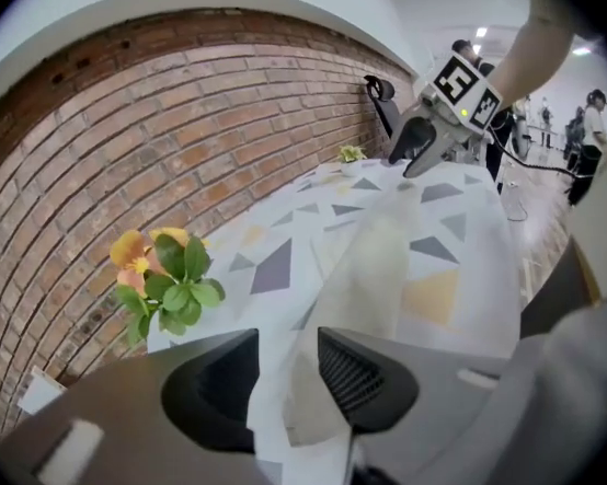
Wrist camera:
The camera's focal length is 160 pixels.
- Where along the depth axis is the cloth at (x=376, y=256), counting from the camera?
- 21 cm
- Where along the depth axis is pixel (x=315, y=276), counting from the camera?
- 21 cm
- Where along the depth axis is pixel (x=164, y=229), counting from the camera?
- 14 cm
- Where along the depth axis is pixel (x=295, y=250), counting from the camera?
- 27 cm
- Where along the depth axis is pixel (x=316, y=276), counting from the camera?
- 21 cm
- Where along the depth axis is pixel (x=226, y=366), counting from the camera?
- 7 cm
